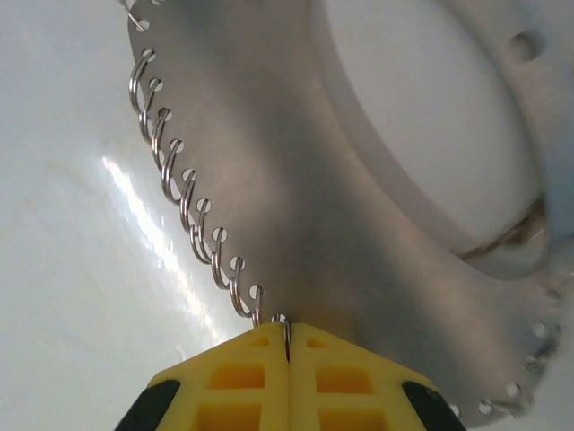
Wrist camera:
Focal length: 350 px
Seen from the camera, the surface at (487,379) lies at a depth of 11.2 cm.
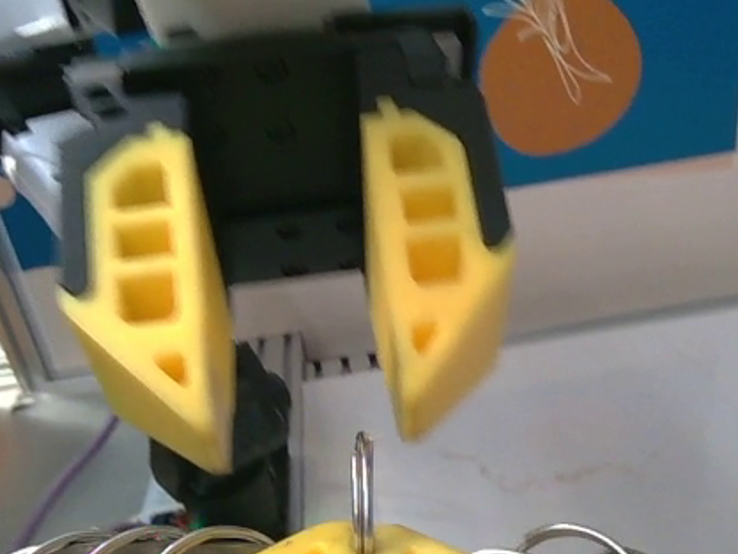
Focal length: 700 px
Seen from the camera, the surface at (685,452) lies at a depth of 51.8 cm.
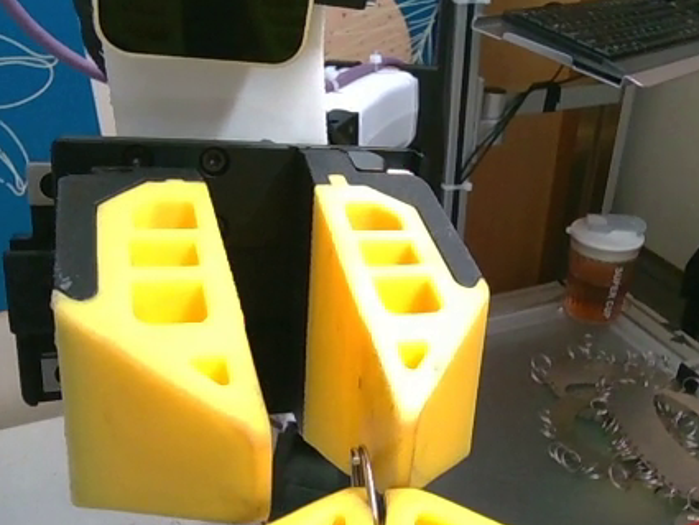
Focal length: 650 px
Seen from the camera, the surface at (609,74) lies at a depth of 57.5 cm.
